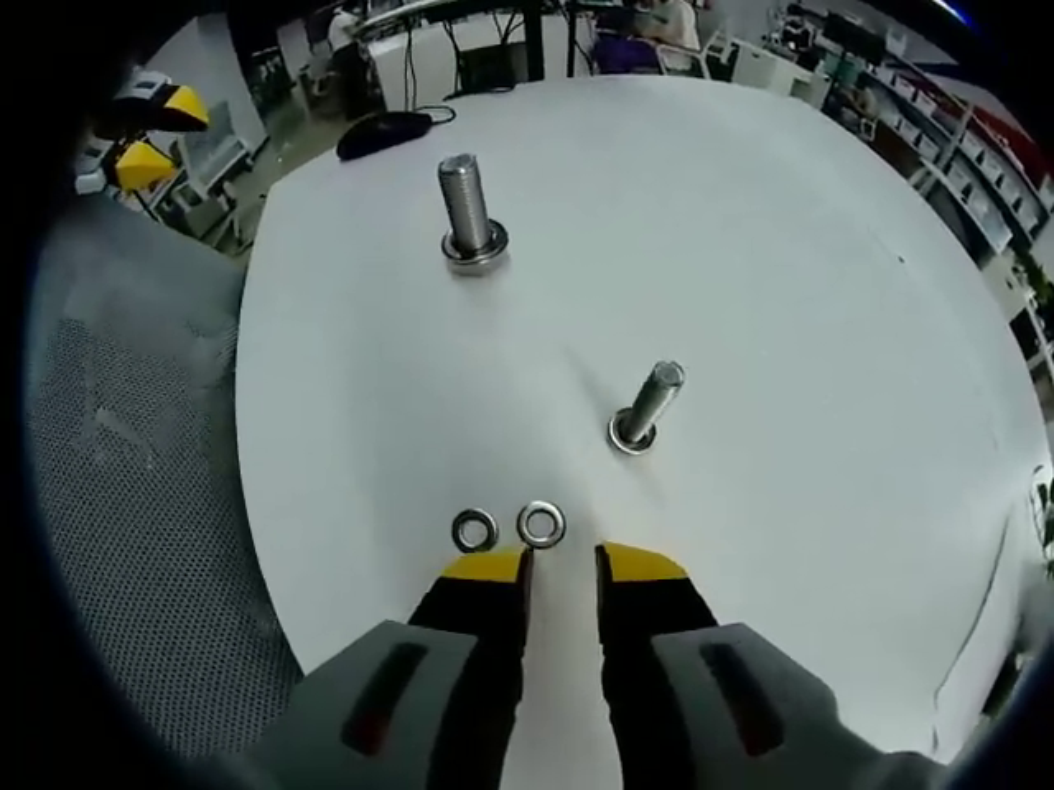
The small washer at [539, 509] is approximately 0.7 inches in width.
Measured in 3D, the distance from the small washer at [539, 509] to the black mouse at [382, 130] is 15.2 inches.
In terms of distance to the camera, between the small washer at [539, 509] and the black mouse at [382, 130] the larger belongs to the black mouse.
